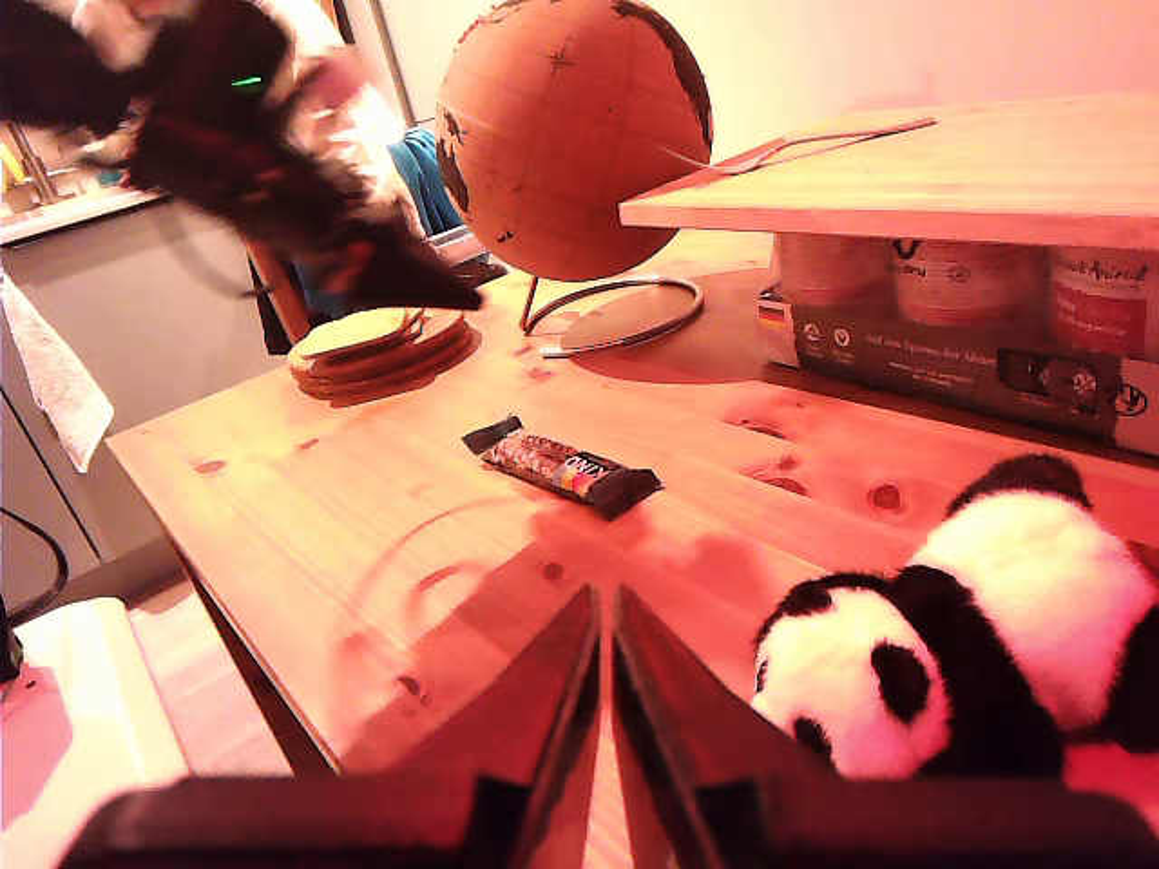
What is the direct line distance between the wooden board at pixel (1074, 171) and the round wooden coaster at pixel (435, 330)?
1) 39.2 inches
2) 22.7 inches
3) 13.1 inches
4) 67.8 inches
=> 2
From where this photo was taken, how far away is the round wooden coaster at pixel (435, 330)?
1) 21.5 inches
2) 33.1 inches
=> 2
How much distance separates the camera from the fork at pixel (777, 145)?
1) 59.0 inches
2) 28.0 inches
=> 2
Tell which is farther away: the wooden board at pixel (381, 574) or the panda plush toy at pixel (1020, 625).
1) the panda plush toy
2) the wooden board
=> 2
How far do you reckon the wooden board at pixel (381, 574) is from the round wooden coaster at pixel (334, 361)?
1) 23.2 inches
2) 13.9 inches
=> 2
